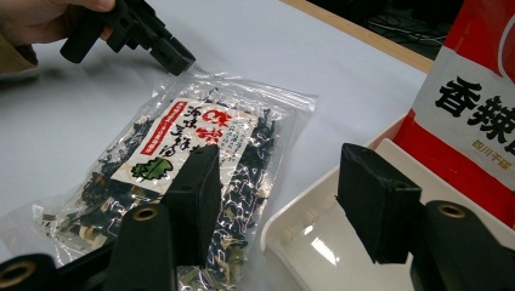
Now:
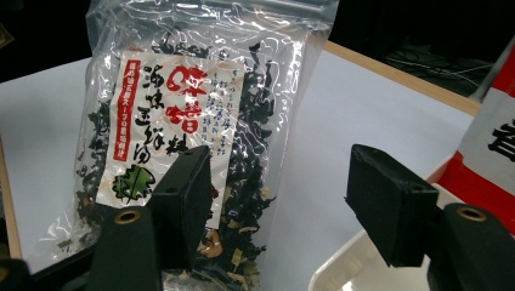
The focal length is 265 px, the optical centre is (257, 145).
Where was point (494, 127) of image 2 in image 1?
[442, 85]
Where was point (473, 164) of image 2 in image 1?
[422, 120]
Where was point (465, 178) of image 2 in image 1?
[416, 134]
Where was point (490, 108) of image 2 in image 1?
[440, 66]
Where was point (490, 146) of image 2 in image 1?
[437, 102]
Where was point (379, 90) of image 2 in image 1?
[350, 52]
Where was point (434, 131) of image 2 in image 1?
[398, 92]
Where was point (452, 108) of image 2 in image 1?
[417, 70]
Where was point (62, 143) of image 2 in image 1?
[21, 105]
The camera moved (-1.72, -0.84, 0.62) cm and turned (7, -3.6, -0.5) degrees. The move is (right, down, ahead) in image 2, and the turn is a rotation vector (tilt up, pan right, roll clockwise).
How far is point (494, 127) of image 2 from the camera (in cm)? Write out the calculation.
Match in image 1: (442, 85)
Lens distortion: small
With the camera's turn undone = (442, 85) rotated by (-7, 3.6, 0.5) degrees = (464, 118)
Shift in x = 464 − 494 = -30 px
Pixels from centre = 464 − 257 = 207 px
Depth = (focal length × move right − pixels from centre × move ahead) / shift = (265 × (-1.72) − 207 × 0.62) / (-30) = (-455.8 − 128.34) / (-30) = -584.14 / (-30) = 19.5 cm
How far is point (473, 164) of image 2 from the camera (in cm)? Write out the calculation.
Match in image 1: (422, 120)
Lens distortion: small
With the camera's turn undone = (422, 120) rotated by (-7, 3.6, 0.5) degrees = (445, 154)
Shift in x = 445 − 473 = -28 px
Pixels from centre = 445 − 257 = 188 px
Depth = (focal length × move right − pixels from centre × move ahead) / shift = (265 × (-1.72) − 188 × 0.62) / (-28) = (-455.8 − 116.56) / (-28) = -572.36 / (-28) = 20.4 cm
